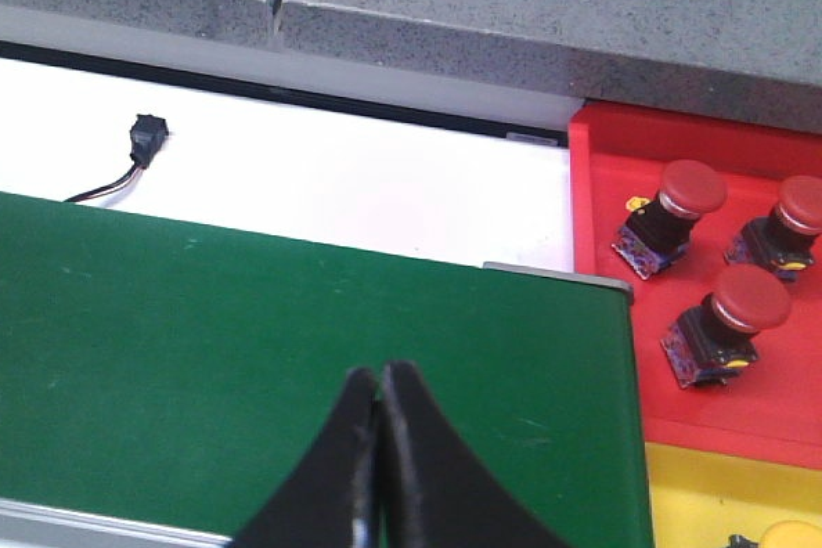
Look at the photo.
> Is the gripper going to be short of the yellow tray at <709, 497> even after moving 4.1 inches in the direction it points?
yes
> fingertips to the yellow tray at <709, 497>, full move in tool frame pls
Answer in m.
Go 0.169 meters to the right, 0.183 meters down and 0.190 meters forward.
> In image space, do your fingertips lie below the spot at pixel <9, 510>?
No.
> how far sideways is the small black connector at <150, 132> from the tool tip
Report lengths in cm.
Estimate: 16.2 centimeters to the left.
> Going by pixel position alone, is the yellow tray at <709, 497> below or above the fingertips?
In the picture, the yellow tray at <709, 497> is below the fingertips.
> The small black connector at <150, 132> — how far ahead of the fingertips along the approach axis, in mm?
371 millimeters in the pointing direction.
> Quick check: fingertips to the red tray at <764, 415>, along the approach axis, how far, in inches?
Around 9.1 inches forward.
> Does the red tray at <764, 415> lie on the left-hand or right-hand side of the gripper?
That's right.
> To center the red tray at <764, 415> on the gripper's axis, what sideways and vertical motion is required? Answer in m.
The sideways and vertical offset from the gripper's axis to the red tray at <764, 415> is 0.215 meters to the right and 0.162 meters down.
